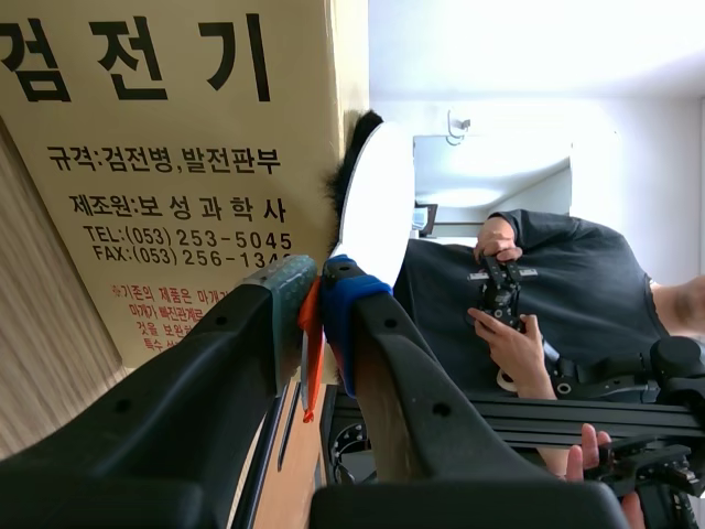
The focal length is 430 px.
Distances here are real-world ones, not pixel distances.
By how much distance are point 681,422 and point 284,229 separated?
84.5cm

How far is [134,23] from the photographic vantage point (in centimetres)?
10.4

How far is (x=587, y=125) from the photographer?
7.729 feet

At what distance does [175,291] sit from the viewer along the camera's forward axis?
155 mm

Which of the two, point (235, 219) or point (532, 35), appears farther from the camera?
point (532, 35)

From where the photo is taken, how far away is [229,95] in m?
0.112

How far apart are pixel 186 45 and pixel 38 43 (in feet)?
0.129

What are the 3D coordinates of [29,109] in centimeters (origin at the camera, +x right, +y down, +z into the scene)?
(-9.3, -4.3, 11.9)

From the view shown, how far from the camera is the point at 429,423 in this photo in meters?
0.060

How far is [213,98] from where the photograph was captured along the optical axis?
0.371 feet

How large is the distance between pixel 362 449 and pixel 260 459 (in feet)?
1.528

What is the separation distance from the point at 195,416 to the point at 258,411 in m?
0.027

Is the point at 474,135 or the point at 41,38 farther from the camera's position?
the point at 474,135

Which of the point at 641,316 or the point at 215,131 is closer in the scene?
the point at 215,131

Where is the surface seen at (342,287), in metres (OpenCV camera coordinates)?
(-0.004, 0.005, 0.092)

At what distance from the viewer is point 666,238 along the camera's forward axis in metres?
2.276

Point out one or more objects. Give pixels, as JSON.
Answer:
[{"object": "person", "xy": [529, 259]}]

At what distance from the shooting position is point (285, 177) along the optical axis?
125mm
